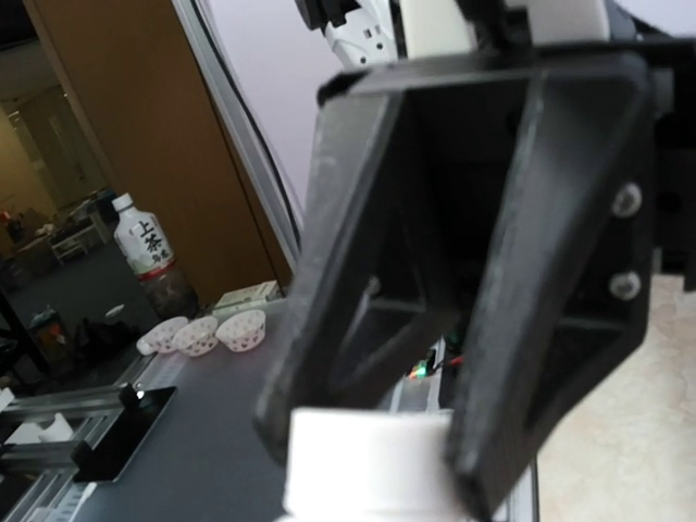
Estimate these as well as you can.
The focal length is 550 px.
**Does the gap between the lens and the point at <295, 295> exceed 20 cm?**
no

